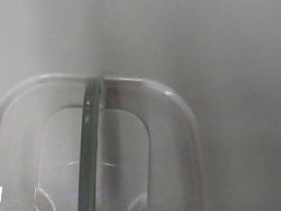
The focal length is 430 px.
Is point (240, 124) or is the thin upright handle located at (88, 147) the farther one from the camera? Point (240, 124).
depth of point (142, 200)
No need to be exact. 19cm.
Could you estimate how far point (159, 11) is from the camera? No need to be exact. 20cm.
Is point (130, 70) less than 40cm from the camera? Yes.
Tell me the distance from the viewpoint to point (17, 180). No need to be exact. 18cm.
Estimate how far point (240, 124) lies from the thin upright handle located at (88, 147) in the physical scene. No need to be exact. 7cm.
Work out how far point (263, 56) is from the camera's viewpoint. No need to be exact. 20cm.
